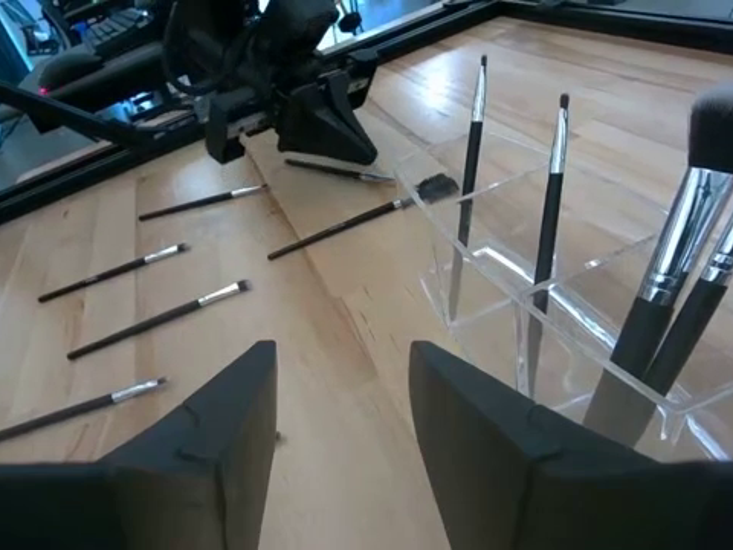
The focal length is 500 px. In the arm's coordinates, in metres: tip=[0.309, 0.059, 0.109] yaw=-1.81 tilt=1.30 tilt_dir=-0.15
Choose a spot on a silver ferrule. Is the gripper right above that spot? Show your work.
Silver ferrule: at (703, 193)
Going straight down, the gripper lands: below the picture
Error right in the picture ≈ 0.118 m
Error up in the picture ≈ 0.069 m
Picture right, in the arm's axes = (cos(yaw), sin(yaw)) = (cos(-1.81), sin(-1.81)) = (-0.237, -0.972)
Picture up, in the arm's axes = (-sin(yaw), cos(yaw)) = (0.972, -0.237)
Move = error right * picture right + error up * picture up = 0.118 * (-0.237, -0.972) + 0.069 * (0.972, -0.237) = (0.039, -0.131) m
New position = tip + move = (0.309, 0.059) + (0.039, -0.131) = (0.348, -0.072) m
Distance to move = sqrt(0.039^2 + (-0.131)^2) = 0.137 m
Lined up (within 0.02 m)? 0.137 >= 0.02, so no
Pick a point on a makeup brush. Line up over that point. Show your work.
Makeup brush: at (437, 185)
Going straight down, the gripper lands: below the picture
Error right in the picture ≈ 0.064 m
Error up in the picture ≈ 0.275 m
Picture right, in the arm's axes = (cos(yaw), sin(yaw)) = (cos(-1.81), sin(-1.81)) = (-0.237, -0.972)
Picture up, in the arm's axes = (-sin(yaw), cos(yaw)) = (0.972, -0.237)
Move = error right * picture right + error up * picture up = 0.064 * (-0.237, -0.972) + 0.275 * (0.972, -0.237) = (0.252, -0.127) m
New position = tip + move = (0.309, 0.059) + (0.252, -0.127) = (0.561, -0.068) m
Distance to move = sqrt(0.252^2 + (-0.127)^2) = 0.282 m
Lined up to begin with (within 0.02 m)? 0.282 >= 0.02, so no
